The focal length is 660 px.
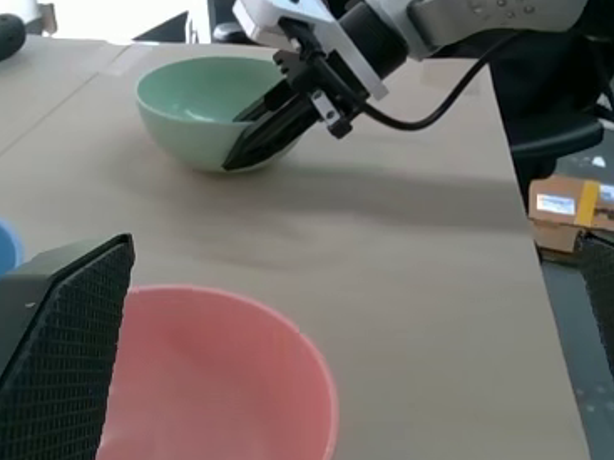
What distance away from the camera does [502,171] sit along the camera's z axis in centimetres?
49.2

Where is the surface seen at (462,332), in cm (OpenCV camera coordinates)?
(8.0, 5.3, 34.7)

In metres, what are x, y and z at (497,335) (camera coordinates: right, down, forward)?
(0.098, 0.054, 0.345)

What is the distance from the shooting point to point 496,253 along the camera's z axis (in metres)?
0.405

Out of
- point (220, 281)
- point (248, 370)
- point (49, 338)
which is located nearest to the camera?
point (49, 338)

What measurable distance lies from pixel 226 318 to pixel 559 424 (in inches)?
6.13

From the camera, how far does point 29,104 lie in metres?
0.590

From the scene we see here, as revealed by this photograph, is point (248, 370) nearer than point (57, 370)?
No

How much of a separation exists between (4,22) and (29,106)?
0.557 ft

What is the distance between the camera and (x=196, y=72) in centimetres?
53.8

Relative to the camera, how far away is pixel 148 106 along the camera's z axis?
494 mm

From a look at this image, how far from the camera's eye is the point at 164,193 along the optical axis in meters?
0.456

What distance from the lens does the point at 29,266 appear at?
85mm

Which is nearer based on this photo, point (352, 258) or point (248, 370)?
point (248, 370)

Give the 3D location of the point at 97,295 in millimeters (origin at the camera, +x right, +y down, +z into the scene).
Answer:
(-28, 9, 88)

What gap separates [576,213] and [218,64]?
131.1cm

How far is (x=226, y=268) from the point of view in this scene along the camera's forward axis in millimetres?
387

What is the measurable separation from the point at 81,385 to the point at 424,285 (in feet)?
1.022

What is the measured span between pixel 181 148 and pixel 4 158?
15.1 cm

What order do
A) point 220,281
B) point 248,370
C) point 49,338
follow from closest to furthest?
point 49,338, point 248,370, point 220,281

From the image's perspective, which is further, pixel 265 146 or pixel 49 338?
pixel 265 146

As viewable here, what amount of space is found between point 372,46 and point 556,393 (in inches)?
8.89

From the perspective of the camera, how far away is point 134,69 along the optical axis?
67.0 centimetres
